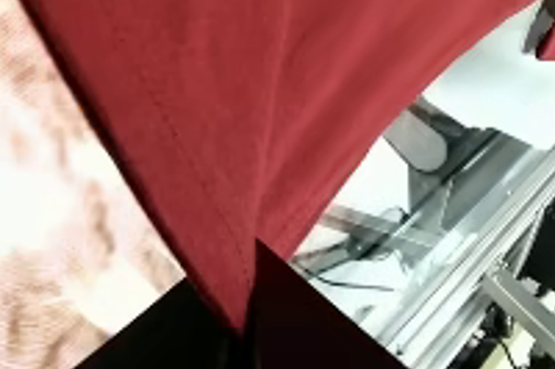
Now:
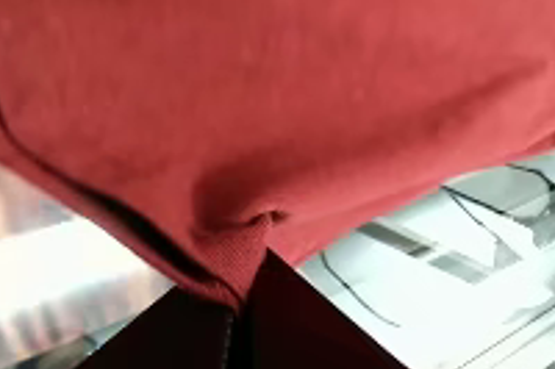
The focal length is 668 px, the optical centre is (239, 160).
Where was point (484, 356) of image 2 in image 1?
[412, 322]
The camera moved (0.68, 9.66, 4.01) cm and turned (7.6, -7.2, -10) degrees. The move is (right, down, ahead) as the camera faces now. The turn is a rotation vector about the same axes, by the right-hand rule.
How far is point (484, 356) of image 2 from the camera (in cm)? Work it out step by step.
In image 1: (412, 322)
Lens distortion: small
Without the rotation = (412, 322) rotated by (-7.6, 7.2, 10) degrees = (473, 466)
Parallax in y = 466 - 356 = 110 px
Pixels from centre = 466 - 160 = 306 px
Depth = (focal length * move down - pixels from centre * move ahead) / parallax = (668 * 9.66 - 306 * 4.01) / 110 = (6452.88 - 1227.06) / 110 = 5225.82 / 110 = 47.5 cm
